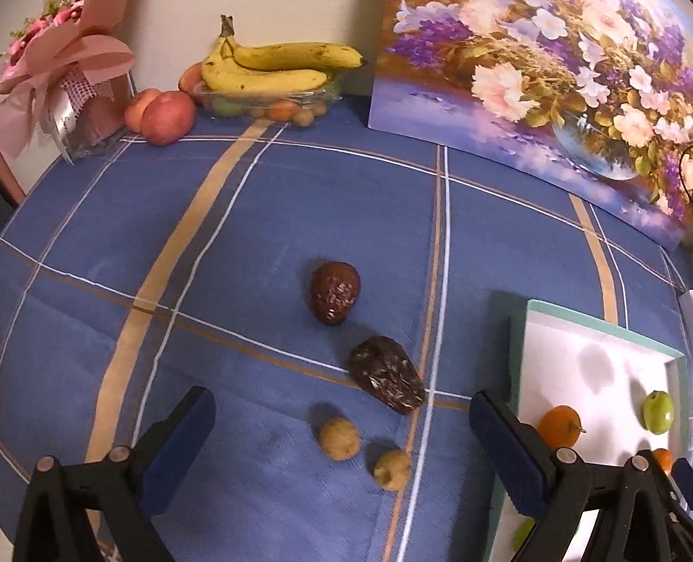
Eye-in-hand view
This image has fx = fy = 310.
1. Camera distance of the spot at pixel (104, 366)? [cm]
18.3 centimeters
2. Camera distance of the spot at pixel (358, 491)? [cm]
16.1 centimeters
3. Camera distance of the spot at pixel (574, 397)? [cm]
19.4 centimeters
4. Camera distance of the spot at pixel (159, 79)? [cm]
37.6 centimeters
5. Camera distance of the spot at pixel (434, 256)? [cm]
25.2 centimeters
